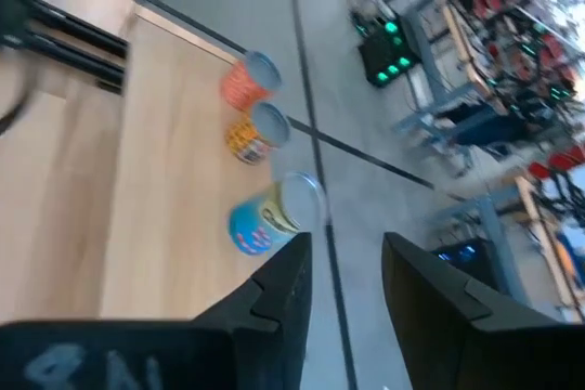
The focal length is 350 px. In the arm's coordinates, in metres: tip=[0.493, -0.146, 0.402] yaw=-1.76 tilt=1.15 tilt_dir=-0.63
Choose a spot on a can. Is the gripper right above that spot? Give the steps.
Can: pixel (283, 211)
Spot straight below the gripper: (42, 376)
Error right in the image ≈ 0.108 m
Error up in the image ≈ 0.136 m
Image right, in the arm's axes = (cos(yaw), sin(yaw)) = (cos(-1.76), sin(-1.76)) = (-0.188, -0.982)
Image up, in the arm's axes = (-sin(yaw), cos(yaw)) = (0.982, -0.188)
Move = error right × image right + error up × image up = 0.108 × (-0.188, -0.982) + 0.136 × (0.982, -0.188) = (0.113, -0.132) m
New position = tip + move = (0.493, -0.146) + (0.113, -0.132) = (0.606, -0.278) m
Length of the move = √(0.113² + (-0.132)²) = 0.174 m
Lined up (within 0.02 m)? 0.174 ≥ 0.02, so no
